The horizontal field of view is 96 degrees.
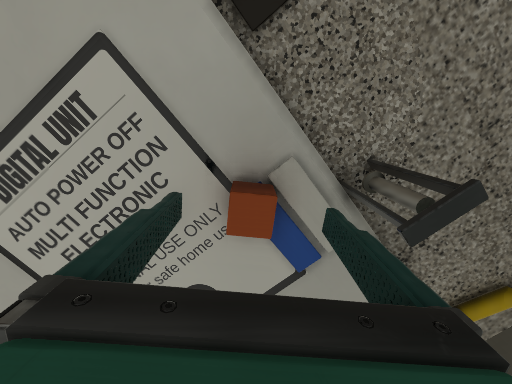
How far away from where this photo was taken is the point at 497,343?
1238 millimetres

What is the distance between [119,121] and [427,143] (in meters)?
0.406

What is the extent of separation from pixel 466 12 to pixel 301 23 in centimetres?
20.4

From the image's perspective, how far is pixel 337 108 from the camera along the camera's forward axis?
30.9 centimetres

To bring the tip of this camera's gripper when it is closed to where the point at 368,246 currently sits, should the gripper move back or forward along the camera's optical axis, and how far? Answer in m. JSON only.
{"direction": "back", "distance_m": 0.067}

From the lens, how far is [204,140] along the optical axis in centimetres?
27.2

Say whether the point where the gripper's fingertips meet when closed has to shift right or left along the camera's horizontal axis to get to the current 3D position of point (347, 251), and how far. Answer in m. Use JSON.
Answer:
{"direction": "right", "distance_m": 0.065}

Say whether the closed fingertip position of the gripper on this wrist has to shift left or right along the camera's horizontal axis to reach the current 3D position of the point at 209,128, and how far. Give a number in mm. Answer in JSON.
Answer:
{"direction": "left", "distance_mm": 53}

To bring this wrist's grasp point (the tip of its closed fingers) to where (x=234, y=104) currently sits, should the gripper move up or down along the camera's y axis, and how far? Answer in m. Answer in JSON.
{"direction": "up", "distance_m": 0.119}

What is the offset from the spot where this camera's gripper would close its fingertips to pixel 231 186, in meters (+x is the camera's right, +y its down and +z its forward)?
(-0.026, -0.025, 0.052)

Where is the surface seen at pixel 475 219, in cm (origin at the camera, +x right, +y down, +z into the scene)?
(34.9, 4.4, 36.3)

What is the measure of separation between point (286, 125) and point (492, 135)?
1.004 feet

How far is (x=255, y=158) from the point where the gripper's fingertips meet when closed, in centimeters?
9.4

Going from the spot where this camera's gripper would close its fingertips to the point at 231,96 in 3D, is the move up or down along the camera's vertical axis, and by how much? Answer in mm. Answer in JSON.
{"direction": "up", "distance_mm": 127}

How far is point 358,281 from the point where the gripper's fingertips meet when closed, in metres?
0.100

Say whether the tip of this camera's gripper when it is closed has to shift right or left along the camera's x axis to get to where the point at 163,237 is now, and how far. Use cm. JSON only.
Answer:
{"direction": "left", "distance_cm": 6.4}

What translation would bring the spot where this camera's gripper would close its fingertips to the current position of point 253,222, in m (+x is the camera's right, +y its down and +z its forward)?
(-0.001, 0.014, 0.037)

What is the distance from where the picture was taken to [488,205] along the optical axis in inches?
14.07

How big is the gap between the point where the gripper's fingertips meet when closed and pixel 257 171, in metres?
0.089

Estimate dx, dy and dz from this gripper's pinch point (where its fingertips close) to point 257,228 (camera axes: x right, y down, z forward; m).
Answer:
(0.003, 0.021, 0.039)
